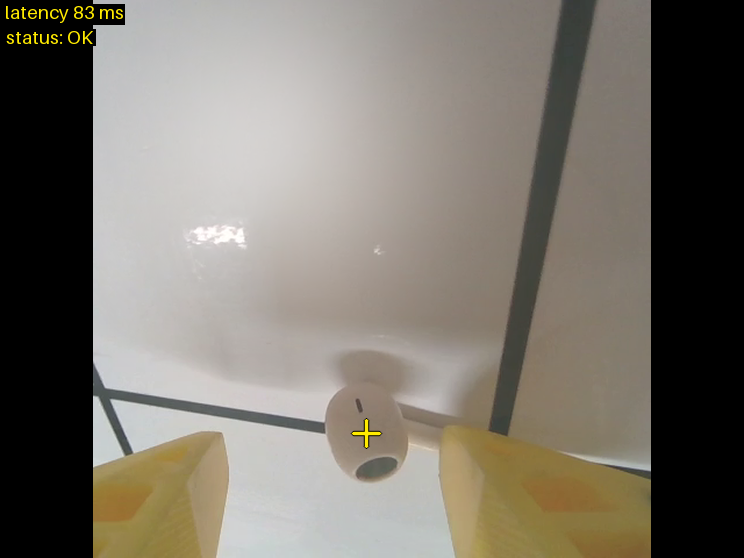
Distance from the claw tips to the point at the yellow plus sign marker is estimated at 1.2 cm.
